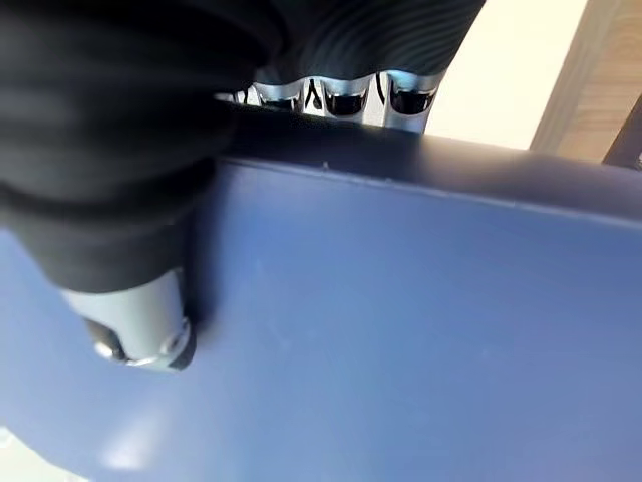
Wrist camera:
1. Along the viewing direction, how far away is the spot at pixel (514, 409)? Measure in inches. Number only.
3.8
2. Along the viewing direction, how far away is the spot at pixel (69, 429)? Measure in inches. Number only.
6.2
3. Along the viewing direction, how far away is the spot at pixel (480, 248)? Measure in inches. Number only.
3.0
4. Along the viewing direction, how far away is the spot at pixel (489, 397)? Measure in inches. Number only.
3.8
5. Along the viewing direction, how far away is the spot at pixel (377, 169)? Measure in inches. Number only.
2.9
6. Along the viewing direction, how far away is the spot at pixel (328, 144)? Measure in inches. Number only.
3.2
